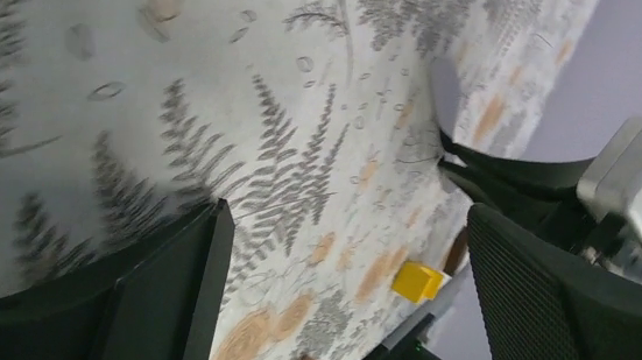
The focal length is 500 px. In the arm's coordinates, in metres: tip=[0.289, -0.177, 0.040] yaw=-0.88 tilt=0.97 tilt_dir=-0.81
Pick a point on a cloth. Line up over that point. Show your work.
Cloth: at (155, 28)
Going straight down, the gripper lands at: (264, 162)
Offset right in the picture ≈ -0.023 m
Offset up in the picture ≈ 0.062 m
Picture right, in the arm's axes = (cos(yaw), sin(yaw)) = (cos(-0.88), sin(-0.88)) = (0.637, -0.771)
Picture up, in the arm's axes = (-sin(yaw), cos(yaw)) = (0.771, 0.637)
Move = offset right · picture right + offset up · picture up = -0.023 · (0.637, -0.771) + 0.062 · (0.771, 0.637) = (0.033, 0.057) m
Target = tip + move = (0.289, -0.177) + (0.033, 0.057) = (0.322, -0.120) m
Distance to move = √(0.033² + 0.057²) = 0.066 m
Lined up before the move (within 0.02 m)? 0.066 ≥ 0.02, so no
